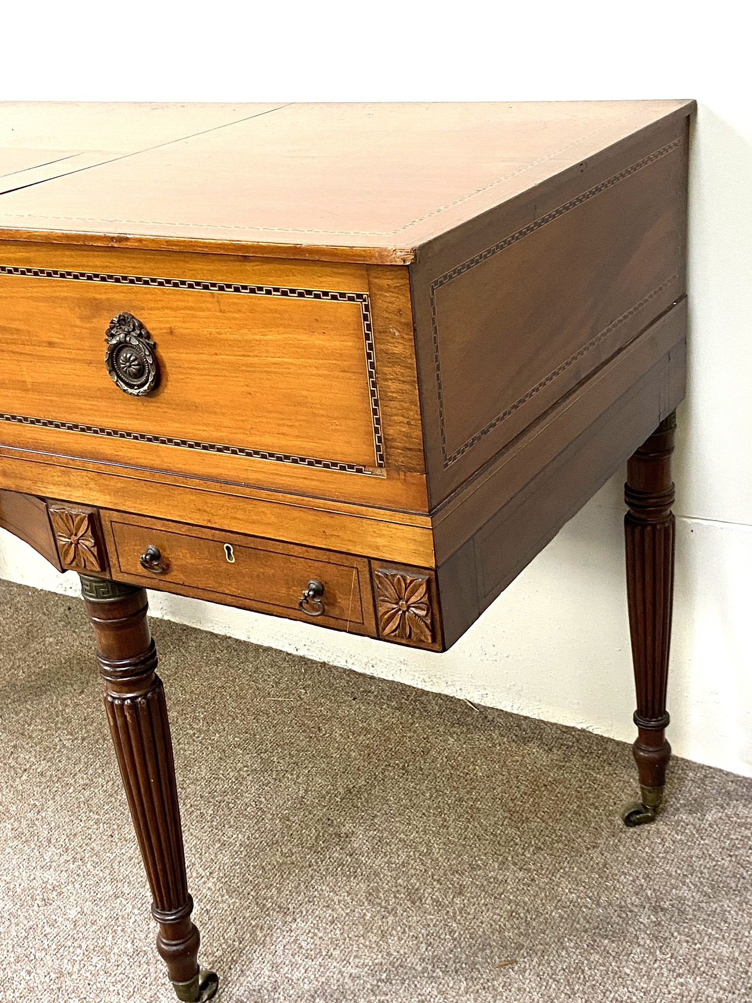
[request] For this image, is the camera closer to the fluted tapered leg at x=650, y=610 or not, when compared with the small drawer at x=242, y=572?
[reply] nope
[request] So how far away from us is the surface at x=268, y=453 in this picture?
[reply] 1.71 m
[request] Find the real distance, not the image one, between the oval brass handle at x=132, y=356 and the fluted tapered leg at x=650, y=610.
[reply] 0.84 m
[request] The mahogany side panel at x=542, y=295 or the surface at x=594, y=755, which one's closer?
[reply] the mahogany side panel at x=542, y=295
[request] Could you estimate how far the oval brass handle at x=132, y=356 is from the camera?
[reply] 1.75 m
[request] Check whether the distance from the camera to the carved flower rosette block at x=404, y=607 is below 4 m.
[reply] yep
